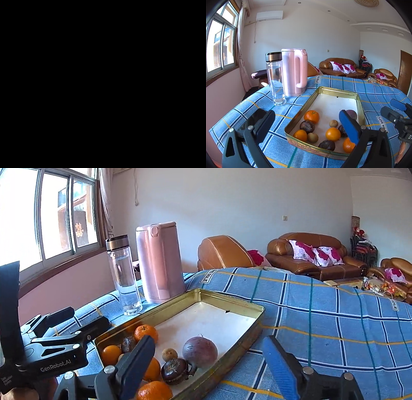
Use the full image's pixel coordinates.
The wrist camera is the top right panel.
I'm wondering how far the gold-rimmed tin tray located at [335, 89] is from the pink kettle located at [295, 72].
They're about 20 centimeters apart.

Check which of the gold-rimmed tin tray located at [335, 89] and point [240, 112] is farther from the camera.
It would be the gold-rimmed tin tray located at [335, 89].

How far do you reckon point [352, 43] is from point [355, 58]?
The distance is about 85 centimeters.

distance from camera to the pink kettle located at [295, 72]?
The pink kettle located at [295, 72] sits about 34 centimeters away.

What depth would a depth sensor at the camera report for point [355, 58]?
I'd estimate 344 centimeters.

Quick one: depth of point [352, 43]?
302 centimeters or so.

